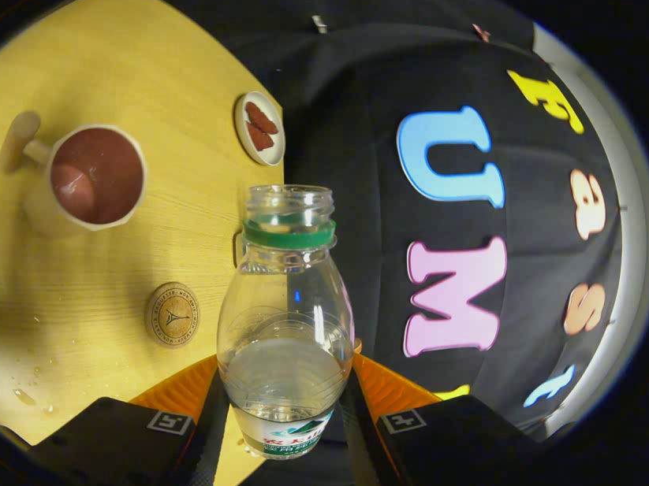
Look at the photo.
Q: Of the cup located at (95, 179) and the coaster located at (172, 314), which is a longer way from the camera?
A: coaster
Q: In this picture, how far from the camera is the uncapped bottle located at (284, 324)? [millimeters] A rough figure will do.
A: 90
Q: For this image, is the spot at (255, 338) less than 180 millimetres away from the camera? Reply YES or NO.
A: YES
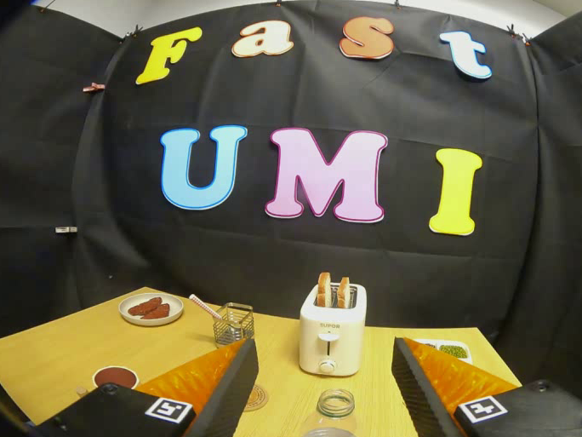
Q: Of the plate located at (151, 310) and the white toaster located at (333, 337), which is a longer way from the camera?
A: plate
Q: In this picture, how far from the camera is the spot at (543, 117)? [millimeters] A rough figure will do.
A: 627
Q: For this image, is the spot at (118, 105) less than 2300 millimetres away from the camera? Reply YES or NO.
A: YES
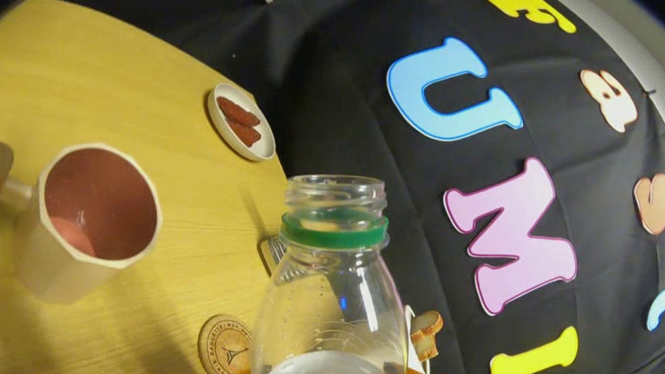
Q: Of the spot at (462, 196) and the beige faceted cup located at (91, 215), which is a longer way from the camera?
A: spot at (462, 196)
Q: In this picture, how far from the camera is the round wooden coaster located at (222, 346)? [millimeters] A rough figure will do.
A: 253
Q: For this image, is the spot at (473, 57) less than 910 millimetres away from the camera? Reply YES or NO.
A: YES
